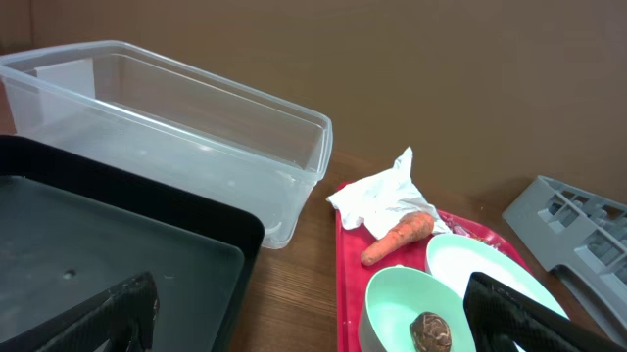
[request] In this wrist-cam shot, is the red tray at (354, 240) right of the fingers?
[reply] Yes.
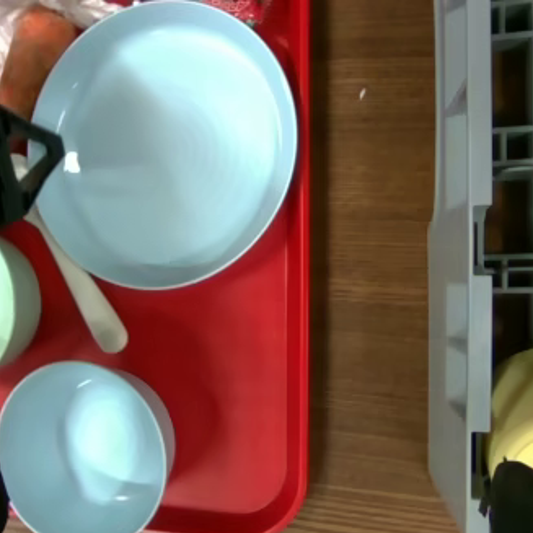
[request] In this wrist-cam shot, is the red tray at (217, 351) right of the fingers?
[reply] No.
